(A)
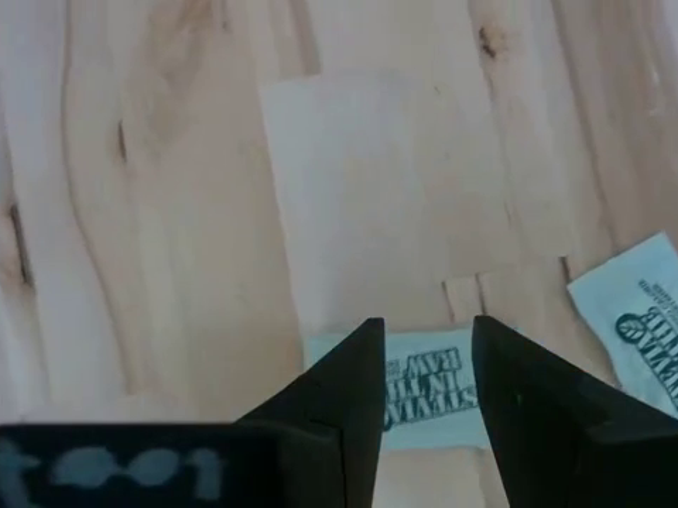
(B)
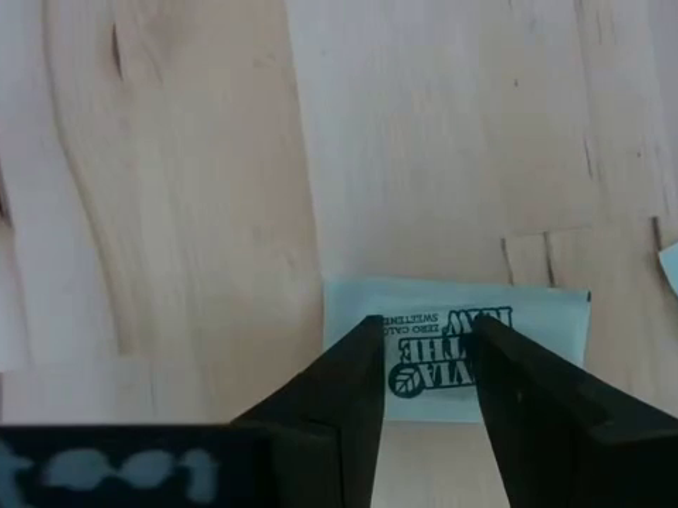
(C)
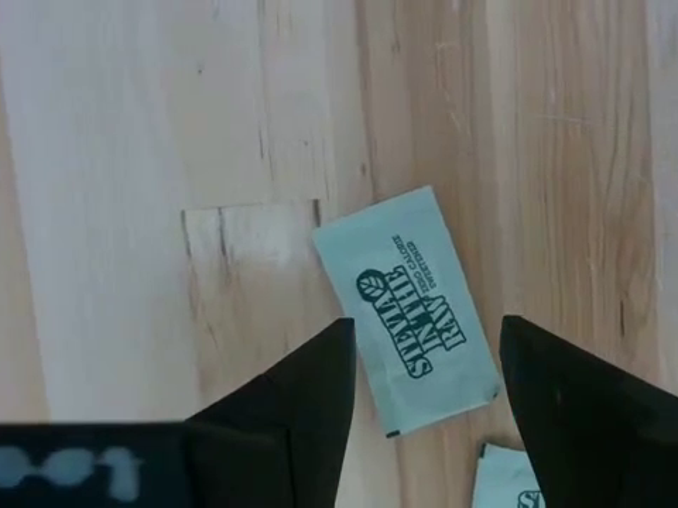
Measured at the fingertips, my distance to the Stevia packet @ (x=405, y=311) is 1.8 cm.
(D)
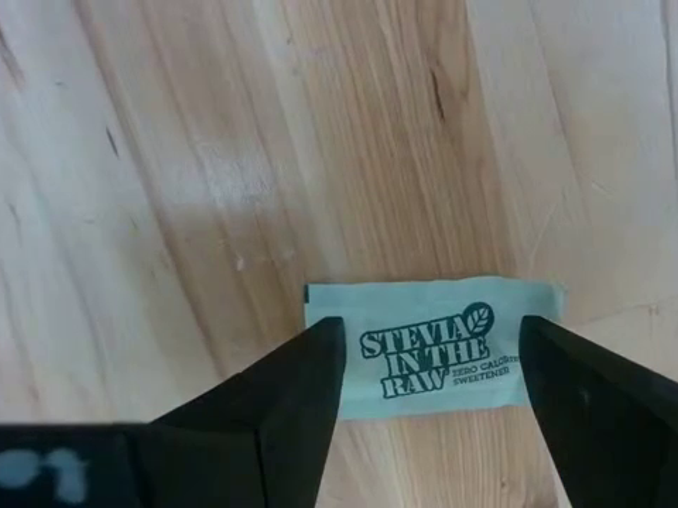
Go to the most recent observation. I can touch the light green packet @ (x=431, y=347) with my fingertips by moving 0.1 cm to the left, 0.2 cm down and 0.1 cm back.
